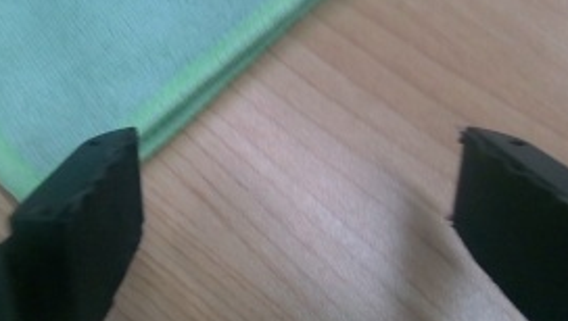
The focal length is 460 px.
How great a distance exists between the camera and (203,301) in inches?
4.39

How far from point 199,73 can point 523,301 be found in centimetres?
9.6

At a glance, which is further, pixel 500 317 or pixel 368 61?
pixel 368 61

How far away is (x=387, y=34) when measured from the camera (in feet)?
0.459

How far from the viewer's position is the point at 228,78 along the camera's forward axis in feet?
0.435

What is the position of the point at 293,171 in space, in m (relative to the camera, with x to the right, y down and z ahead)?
(0.002, 0.003, 0.123)

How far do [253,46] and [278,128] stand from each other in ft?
0.089

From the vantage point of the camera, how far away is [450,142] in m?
0.127

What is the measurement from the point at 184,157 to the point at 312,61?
0.047 meters

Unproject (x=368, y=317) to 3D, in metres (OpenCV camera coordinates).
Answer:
(0.020, 0.037, 0.111)

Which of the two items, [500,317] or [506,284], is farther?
[500,317]

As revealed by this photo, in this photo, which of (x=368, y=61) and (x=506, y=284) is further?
(x=368, y=61)

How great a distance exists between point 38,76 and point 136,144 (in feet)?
0.220

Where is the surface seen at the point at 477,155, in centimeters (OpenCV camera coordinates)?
(3.6, -0.1, 8.8)

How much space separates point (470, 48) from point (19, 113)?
0.443ft

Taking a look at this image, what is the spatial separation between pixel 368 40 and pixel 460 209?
0.065 meters

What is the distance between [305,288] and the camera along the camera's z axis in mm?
113

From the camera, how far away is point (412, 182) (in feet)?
0.404

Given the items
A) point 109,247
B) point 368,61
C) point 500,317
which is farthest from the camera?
point 368,61

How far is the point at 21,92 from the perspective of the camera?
128 millimetres

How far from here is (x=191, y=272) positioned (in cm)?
11.4

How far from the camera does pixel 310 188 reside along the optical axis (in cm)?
12.2

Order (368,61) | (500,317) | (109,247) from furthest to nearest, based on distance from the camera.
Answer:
(368,61) → (500,317) → (109,247)
